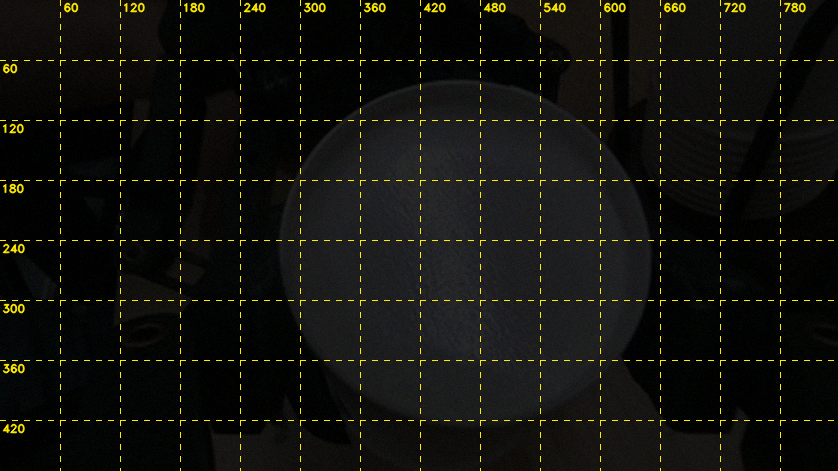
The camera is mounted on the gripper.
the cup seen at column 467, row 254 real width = 5.5cm.
